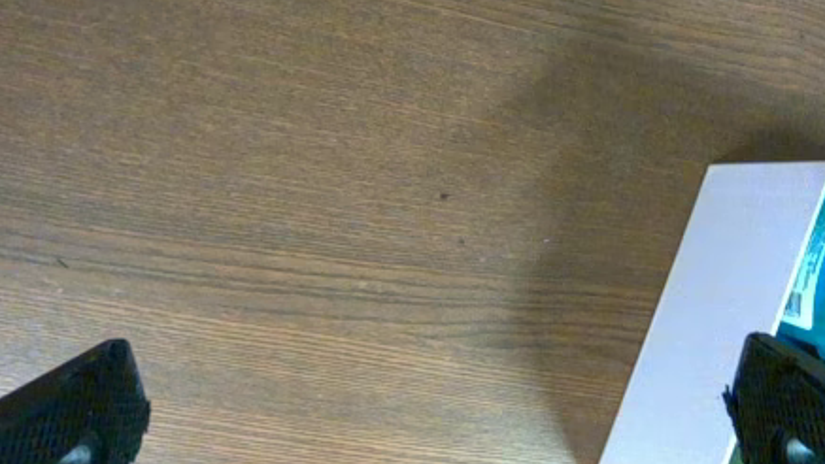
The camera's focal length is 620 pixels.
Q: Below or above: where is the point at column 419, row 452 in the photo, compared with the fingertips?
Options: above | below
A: below
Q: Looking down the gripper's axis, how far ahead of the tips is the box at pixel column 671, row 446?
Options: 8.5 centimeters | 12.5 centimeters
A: 12.5 centimeters
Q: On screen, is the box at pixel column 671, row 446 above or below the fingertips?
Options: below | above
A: below
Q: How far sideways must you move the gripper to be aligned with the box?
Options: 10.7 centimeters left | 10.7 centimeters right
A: 10.7 centimeters right
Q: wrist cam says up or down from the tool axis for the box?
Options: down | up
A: down
